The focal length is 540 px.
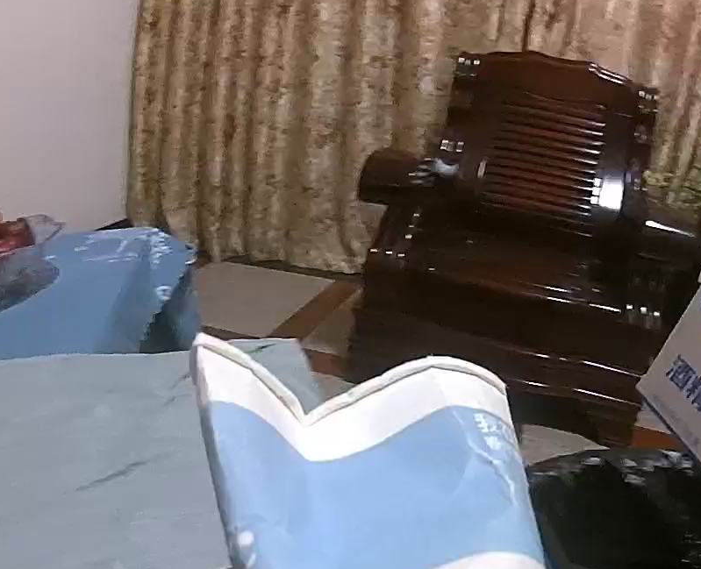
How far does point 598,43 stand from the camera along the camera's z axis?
1679mm

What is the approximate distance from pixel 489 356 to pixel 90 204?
196.3cm

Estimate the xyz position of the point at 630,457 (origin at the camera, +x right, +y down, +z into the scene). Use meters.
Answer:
(0.228, 0.134, 0.381)

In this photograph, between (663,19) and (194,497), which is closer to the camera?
(194,497)

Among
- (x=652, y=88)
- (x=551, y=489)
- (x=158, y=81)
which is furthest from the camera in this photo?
(x=158, y=81)

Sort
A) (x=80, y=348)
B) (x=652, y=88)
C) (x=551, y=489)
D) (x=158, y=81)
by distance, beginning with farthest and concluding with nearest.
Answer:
(x=158, y=81) > (x=652, y=88) > (x=80, y=348) > (x=551, y=489)

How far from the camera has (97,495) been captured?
360 mm

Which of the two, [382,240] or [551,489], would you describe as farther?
[382,240]

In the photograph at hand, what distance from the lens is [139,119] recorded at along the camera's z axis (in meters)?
2.44

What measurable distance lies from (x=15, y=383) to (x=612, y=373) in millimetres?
1231

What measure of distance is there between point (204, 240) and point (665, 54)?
6.876 ft

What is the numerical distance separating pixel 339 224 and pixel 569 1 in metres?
1.30

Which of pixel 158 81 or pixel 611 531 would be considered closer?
pixel 611 531

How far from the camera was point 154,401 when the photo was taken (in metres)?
0.48

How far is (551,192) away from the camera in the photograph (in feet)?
5.63

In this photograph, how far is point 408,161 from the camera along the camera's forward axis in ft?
4.35

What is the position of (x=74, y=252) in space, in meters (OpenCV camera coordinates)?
(-0.523, -0.082, 0.933)

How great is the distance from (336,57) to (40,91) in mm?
1231

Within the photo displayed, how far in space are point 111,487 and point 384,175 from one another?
1.08 meters

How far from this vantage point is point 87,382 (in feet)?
1.65

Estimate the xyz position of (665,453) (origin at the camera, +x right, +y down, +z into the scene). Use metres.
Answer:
(0.262, 0.132, 0.378)

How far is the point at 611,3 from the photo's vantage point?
5.310ft

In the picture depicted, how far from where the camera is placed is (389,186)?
1.33 m
